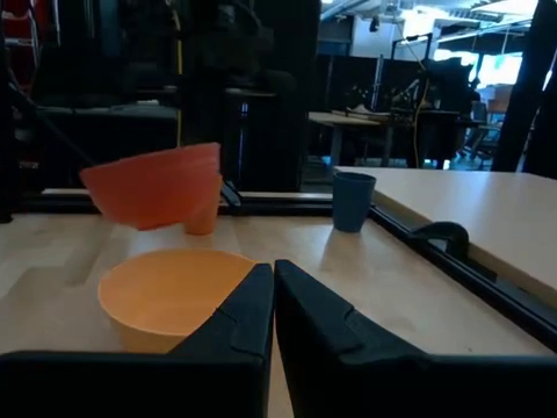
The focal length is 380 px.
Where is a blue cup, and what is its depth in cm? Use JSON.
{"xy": [353, 185], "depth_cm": 69.4}
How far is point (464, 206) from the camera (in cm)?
92.0
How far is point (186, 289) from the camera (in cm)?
43.8
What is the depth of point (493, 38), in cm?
420.0
